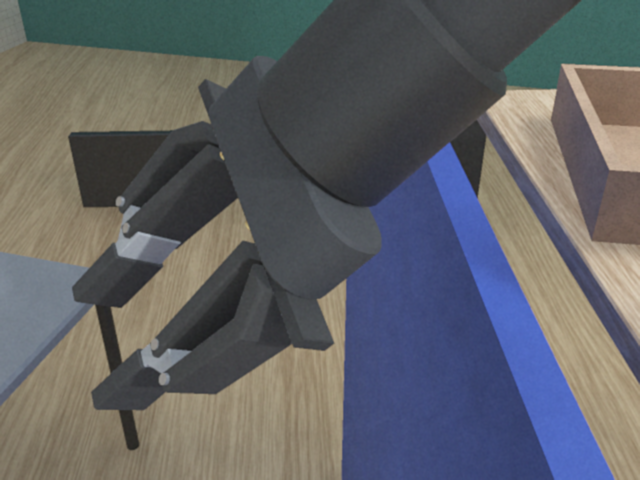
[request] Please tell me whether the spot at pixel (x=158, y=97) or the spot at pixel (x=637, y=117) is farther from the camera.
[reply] The spot at pixel (x=158, y=97).
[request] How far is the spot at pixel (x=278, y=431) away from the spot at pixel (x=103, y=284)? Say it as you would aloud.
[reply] One hundred thirty-one centimetres.
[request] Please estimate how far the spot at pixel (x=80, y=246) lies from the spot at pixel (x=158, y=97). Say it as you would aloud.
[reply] One hundred thirty-five centimetres.
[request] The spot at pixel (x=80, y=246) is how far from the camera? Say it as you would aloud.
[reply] Two hundred twenty centimetres.
